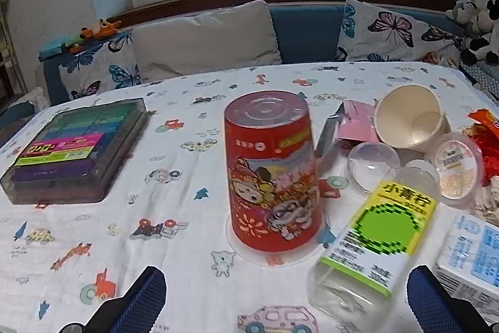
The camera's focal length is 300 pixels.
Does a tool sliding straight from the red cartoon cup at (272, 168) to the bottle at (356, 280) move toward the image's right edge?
yes
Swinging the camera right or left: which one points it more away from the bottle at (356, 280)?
left
